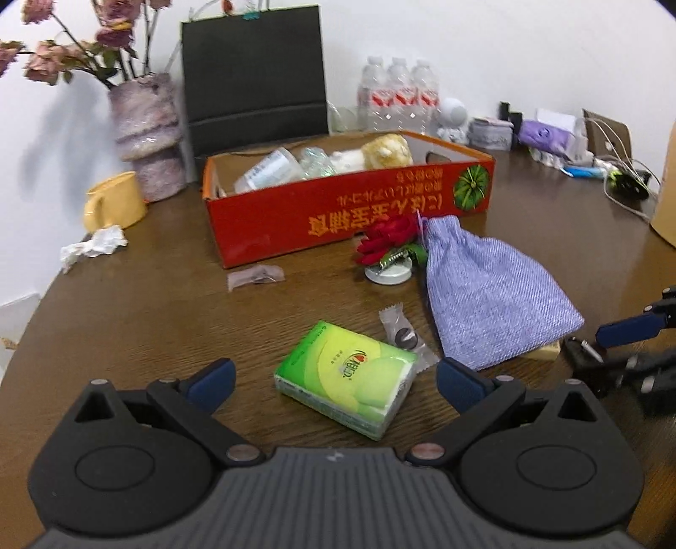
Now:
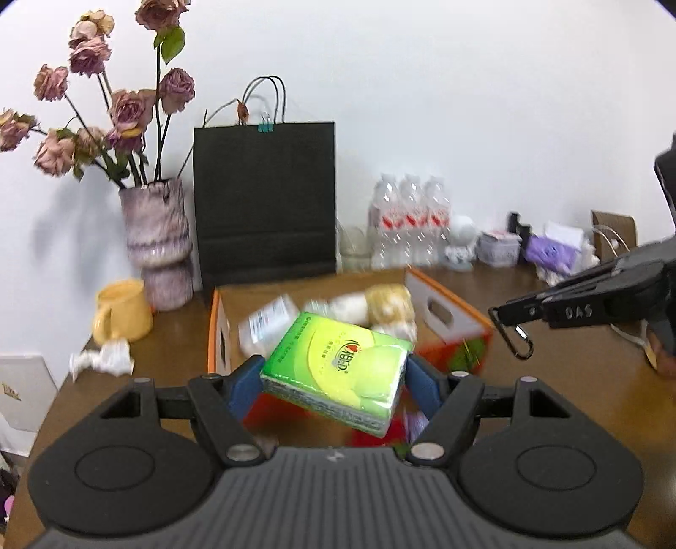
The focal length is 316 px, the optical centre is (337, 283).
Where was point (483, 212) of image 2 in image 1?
[473, 100]
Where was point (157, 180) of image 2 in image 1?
[146, 73]
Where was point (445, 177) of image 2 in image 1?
[433, 62]
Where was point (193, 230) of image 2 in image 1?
[183, 120]
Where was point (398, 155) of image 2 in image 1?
[383, 41]
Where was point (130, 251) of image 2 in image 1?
[120, 147]
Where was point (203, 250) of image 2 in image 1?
[194, 131]
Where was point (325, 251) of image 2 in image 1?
[317, 121]
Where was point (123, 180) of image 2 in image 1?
[111, 80]
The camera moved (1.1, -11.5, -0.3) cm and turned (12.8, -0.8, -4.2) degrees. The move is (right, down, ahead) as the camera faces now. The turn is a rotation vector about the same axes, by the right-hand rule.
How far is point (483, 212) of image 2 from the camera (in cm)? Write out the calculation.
In image 1: (473, 100)
Lens distortion: too large to triangulate
Depth ≈ 79.7 cm
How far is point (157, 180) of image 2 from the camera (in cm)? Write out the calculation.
In image 1: (146, 73)
Lens distortion: too large to triangulate
Depth ≈ 46.2 cm
